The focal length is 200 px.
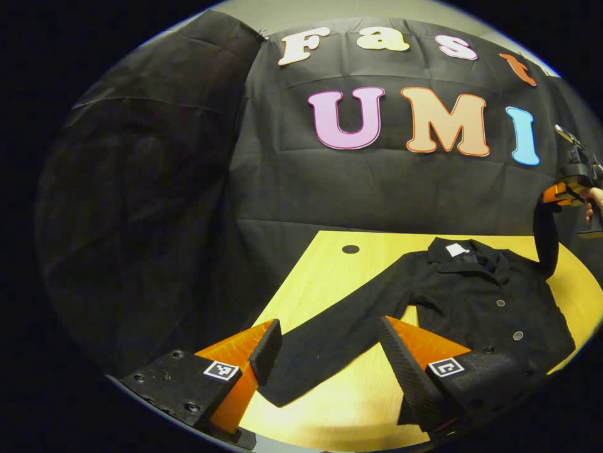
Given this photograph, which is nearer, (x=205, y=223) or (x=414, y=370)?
(x=414, y=370)

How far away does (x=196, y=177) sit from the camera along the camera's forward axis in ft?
2.18

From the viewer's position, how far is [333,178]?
76.3cm

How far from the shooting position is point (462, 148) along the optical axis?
48.7 centimetres

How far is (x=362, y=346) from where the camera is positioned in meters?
0.24

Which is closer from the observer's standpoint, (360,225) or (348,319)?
(348,319)

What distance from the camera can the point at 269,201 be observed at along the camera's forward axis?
0.90m

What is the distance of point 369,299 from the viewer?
1.127 ft

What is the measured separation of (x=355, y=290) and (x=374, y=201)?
1.522 ft

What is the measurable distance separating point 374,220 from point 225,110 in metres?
0.87

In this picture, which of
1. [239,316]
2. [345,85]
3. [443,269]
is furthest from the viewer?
[239,316]

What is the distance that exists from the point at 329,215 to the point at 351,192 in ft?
0.47

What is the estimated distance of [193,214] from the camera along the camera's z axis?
0.67m

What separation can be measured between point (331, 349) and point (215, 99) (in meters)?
1.00

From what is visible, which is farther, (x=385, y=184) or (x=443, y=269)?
(x=385, y=184)

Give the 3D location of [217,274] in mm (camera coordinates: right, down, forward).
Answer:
(-368, 231, 786)

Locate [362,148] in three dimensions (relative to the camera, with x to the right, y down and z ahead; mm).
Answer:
(222, -341, 680)

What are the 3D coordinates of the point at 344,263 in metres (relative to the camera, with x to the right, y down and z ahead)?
(0.108, 0.107, 0.490)

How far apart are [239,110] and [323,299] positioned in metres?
1.01

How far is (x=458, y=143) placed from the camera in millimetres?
491

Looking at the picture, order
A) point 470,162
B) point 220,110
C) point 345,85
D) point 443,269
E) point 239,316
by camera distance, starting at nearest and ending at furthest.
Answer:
1. point 443,269
2. point 470,162
3. point 345,85
4. point 220,110
5. point 239,316

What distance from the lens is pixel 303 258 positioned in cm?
53.8

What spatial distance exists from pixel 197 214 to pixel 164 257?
23.1 cm
